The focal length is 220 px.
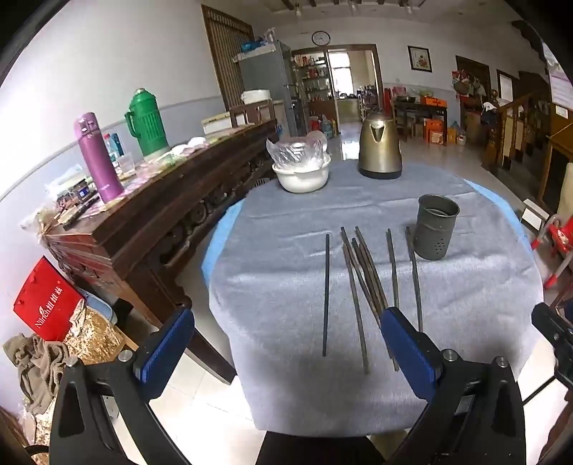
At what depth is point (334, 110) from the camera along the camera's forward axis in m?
3.731

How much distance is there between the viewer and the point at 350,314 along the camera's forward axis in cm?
28.1

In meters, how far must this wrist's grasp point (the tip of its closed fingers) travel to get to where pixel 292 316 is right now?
0.173

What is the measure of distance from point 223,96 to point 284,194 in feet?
7.635

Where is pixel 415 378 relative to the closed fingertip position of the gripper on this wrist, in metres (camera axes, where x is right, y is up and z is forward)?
(0.052, -0.019, -0.066)

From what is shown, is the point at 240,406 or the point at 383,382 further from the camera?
the point at 240,406

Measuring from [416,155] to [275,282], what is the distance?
3211mm

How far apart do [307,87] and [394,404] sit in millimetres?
4824

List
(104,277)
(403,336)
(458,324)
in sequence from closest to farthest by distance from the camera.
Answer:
(403,336) < (458,324) < (104,277)

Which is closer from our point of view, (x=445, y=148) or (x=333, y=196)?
(x=333, y=196)

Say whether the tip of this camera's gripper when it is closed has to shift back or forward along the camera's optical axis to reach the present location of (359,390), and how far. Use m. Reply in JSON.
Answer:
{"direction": "forward", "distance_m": 0.068}

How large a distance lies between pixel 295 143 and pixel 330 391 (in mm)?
543

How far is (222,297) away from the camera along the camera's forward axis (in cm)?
33.2

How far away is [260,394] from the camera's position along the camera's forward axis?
0.235 metres

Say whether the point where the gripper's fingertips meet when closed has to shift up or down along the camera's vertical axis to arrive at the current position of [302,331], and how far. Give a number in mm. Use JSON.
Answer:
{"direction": "down", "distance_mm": 78}

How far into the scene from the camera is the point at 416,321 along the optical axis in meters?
0.250

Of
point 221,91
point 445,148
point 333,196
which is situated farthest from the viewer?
point 445,148

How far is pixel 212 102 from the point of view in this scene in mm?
1908

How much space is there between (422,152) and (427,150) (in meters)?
0.237

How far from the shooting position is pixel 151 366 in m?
0.060

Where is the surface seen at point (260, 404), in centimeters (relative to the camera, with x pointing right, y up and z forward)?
(-3.4, -20.8, 23.1)

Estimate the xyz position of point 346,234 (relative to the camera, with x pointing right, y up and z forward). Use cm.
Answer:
(11.8, 2.2, 41.7)

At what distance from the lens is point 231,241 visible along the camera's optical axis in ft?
1.449

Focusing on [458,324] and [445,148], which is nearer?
[458,324]

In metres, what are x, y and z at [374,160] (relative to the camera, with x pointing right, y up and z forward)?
(0.270, 0.259, 0.595)

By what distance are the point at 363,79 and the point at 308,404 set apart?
5060 millimetres

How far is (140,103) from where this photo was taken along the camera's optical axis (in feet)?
1.817
